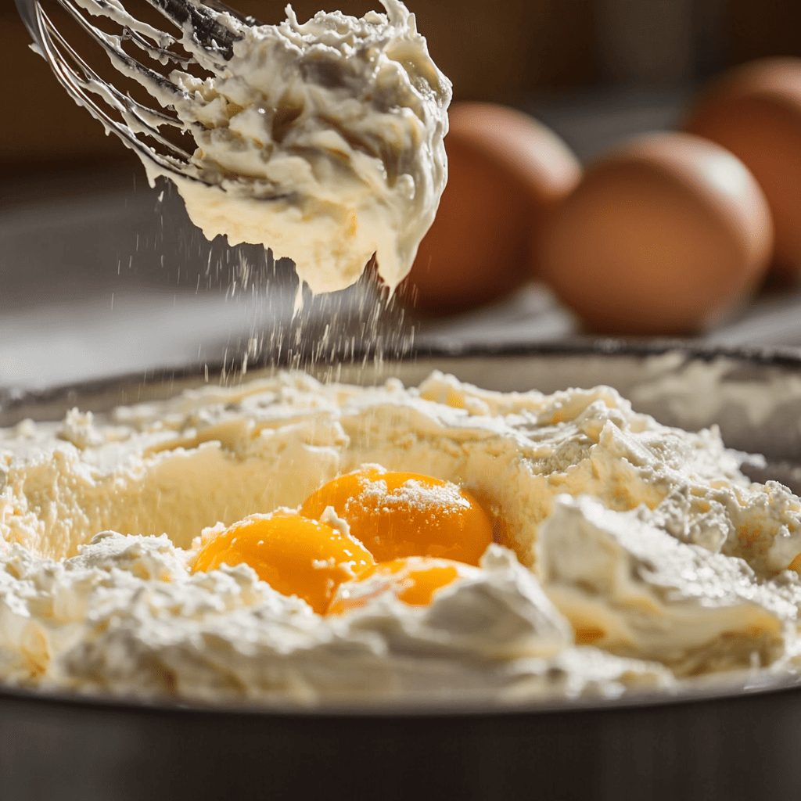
Please report the distance between the lens and the egg yolk at pixel x=405, y=515.
=> The camera is 0.289 m from the egg yolk at pixel x=405, y=515.
Determine the physical width of the brown egg at pixel x=658, y=237.
=> Something like 0.051 m.
I'd like the real length of the egg yolk at pixel x=405, y=515, please.
=> It's about 0.031 m long.
Please tell me the depth of the brown egg at pixel x=658, y=237 as seen from the camera.
=> It's roughly 0.443 m from the lens.
